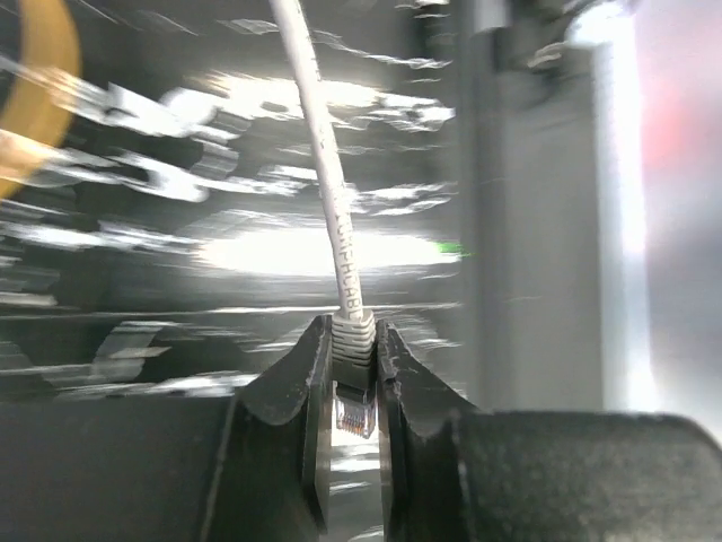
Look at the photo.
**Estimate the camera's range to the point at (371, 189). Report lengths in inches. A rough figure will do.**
12 inches

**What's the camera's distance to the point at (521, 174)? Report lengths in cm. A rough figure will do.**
33 centimetres

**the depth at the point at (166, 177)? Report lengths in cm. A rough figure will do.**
26 centimetres

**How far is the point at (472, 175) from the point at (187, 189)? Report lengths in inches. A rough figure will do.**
8 inches

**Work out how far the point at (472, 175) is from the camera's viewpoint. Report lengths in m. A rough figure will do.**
0.32 metres

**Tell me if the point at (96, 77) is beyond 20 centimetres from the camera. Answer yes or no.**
Yes

